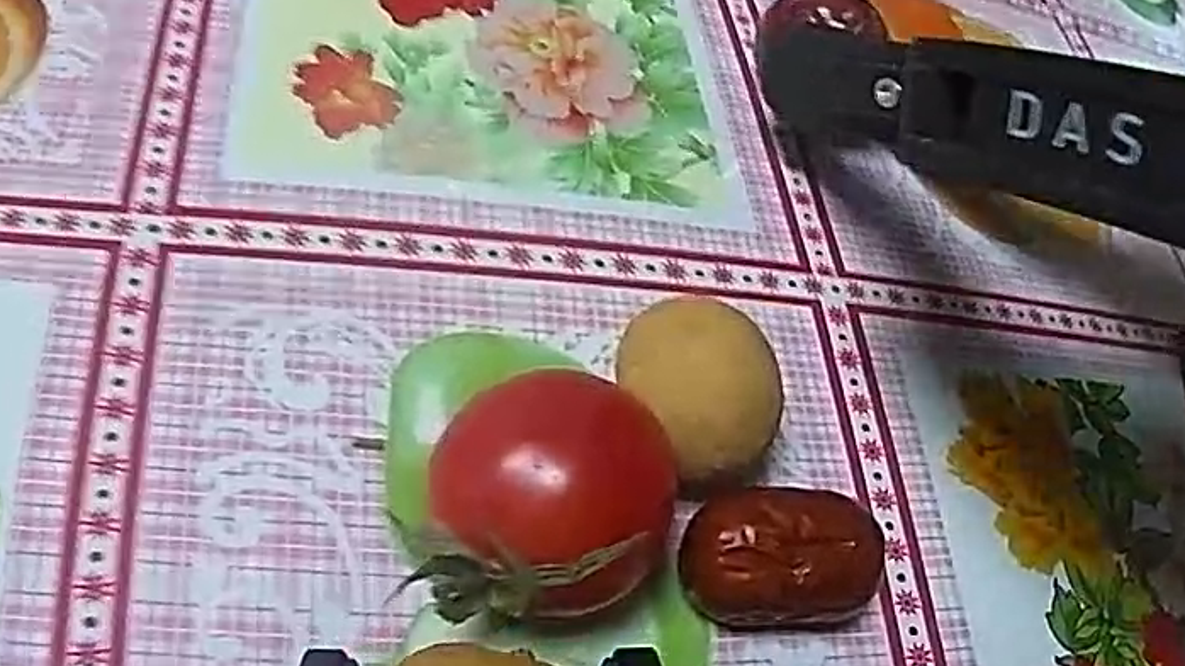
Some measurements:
Question: Which arrow key, right or left, moves a cursor on this image from the tomato located at (550,481) toward the date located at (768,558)?
Answer: Right

Question: To crop this photo so the date stays in but the tomato located at (550,481) is cut off, which side should I trim from, left or right?
Answer: Left

